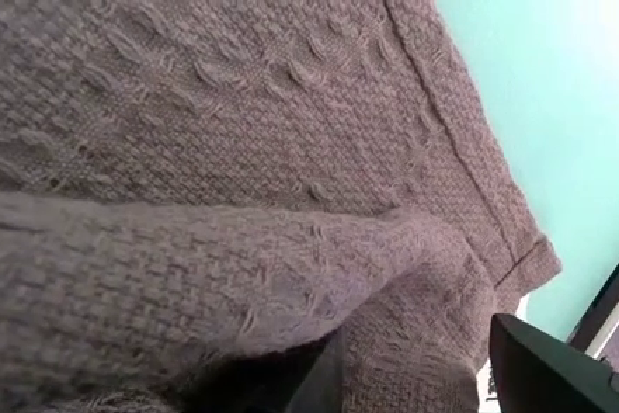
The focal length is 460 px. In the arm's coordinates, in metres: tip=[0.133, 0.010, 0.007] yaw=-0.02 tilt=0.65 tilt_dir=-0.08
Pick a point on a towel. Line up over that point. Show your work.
Towel: at (404, 274)
Going straight down, the gripper lands at: (416, 331)
Offset right in the image: about -0.004 m
Offset up in the image: about 0.017 m
Image right, in the arm's axes = (cos(yaw), sin(yaw)) = (cos(-0.02), sin(-0.02)) = (1.000, -0.020)
Image up, in the arm's axes = (-sin(yaw), cos(yaw)) = (0.020, 1.000)
Move = offset right * image right + offset up * image up = -0.004 * (1.000, -0.020) + 0.017 * (0.020, 1.000) = (-0.004, 0.017) m
Target = tip + move = (0.133, 0.010) + (-0.004, 0.017) = (0.129, 0.027) m
Distance to move = sqrt((-0.004)^2 + 0.017^2) = 0.017 m
Lined up before the move (within 0.02 m)? 0.017 < 0.02, so yes
